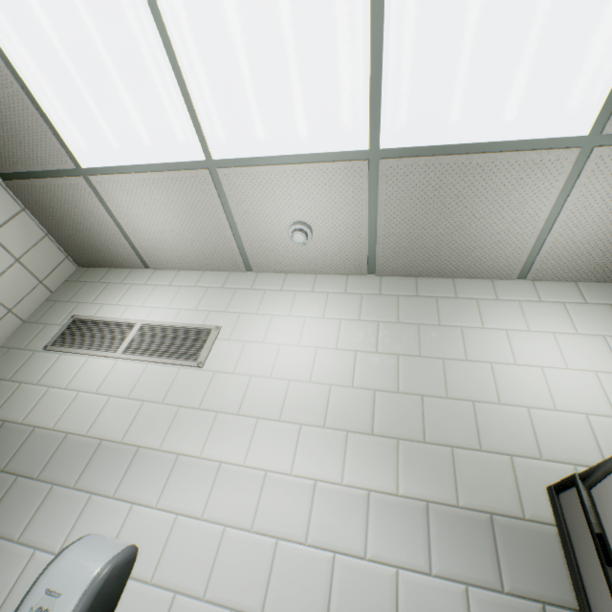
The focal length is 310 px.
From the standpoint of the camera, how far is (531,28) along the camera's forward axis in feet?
3.98

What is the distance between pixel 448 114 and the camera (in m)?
1.48

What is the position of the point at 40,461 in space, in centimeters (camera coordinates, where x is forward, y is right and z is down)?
(172, -149, 87)

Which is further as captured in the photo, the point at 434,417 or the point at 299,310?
the point at 299,310

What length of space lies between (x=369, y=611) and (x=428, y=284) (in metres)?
1.79

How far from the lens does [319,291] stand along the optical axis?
2.31 m

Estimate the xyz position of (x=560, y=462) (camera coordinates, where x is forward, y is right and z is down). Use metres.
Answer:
(1.37, 1.14, 0.70)

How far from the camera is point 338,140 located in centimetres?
166

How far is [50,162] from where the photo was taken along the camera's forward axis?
2.14m

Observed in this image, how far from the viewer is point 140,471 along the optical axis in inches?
63.1

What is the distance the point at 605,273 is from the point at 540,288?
1.20 ft

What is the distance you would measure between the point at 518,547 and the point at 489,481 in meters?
0.23

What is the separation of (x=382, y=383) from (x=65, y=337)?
2363 mm

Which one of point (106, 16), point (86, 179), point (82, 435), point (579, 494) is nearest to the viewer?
point (579, 494)

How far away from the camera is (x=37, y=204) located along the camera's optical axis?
2.46 m

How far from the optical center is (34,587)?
45.8 inches

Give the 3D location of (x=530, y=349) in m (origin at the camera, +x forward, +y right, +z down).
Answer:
(1.75, 1.29, 0.25)

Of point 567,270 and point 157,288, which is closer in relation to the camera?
point 567,270

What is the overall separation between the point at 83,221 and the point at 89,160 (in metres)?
0.64

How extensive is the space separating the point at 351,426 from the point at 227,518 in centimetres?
72

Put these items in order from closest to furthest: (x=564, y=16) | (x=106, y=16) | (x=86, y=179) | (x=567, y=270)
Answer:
(x=564, y=16)
(x=106, y=16)
(x=567, y=270)
(x=86, y=179)

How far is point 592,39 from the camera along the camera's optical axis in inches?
47.3

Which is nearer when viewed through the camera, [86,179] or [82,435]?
[82,435]
